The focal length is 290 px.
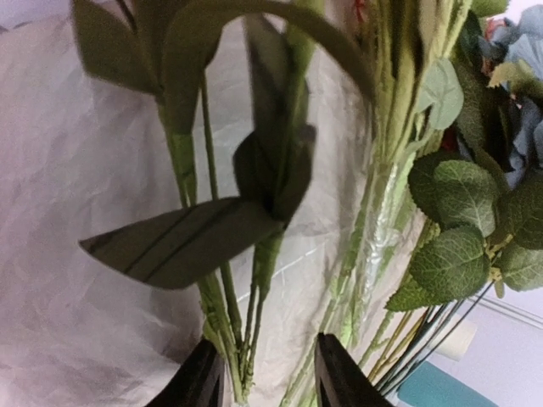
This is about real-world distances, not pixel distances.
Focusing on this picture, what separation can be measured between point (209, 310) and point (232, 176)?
41 millimetres

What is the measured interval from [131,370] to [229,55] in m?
0.10

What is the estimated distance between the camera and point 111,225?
64 millimetres

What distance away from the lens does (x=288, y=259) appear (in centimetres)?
11.1

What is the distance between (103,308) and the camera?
0.07m

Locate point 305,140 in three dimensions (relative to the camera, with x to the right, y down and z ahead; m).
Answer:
(0.013, -0.020, 0.097)

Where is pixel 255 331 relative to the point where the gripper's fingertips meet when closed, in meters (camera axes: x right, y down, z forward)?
(-0.006, 0.002, 0.016)

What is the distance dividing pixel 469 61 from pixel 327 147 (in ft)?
0.35

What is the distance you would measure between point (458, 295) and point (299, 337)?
8.0 centimetres

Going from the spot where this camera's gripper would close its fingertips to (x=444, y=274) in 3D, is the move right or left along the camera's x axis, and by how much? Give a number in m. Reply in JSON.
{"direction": "right", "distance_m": 0.077}

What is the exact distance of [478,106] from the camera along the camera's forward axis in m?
0.12

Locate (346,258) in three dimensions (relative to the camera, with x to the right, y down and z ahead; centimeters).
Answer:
(3.5, 2.7, 12.7)

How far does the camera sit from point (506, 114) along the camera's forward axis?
0.10 m

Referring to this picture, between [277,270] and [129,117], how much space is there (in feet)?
0.25

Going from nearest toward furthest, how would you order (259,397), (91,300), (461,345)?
(91,300) → (259,397) → (461,345)

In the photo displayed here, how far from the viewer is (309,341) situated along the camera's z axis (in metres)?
0.14

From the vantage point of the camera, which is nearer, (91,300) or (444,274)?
(91,300)

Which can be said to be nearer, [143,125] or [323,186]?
[143,125]

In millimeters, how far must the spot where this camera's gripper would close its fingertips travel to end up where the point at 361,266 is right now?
54

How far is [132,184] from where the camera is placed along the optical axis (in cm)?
6.6

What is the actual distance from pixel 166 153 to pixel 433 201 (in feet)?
0.39

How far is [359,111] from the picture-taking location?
11.5cm

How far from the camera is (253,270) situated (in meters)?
0.10

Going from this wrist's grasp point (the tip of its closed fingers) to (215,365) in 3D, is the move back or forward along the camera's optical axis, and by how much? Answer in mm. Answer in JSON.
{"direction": "back", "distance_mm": 21}

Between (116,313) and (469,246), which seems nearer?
(116,313)

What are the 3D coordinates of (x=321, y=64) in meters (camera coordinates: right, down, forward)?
(0.018, -0.047, 0.093)

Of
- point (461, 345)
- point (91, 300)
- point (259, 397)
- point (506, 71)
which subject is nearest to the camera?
point (91, 300)
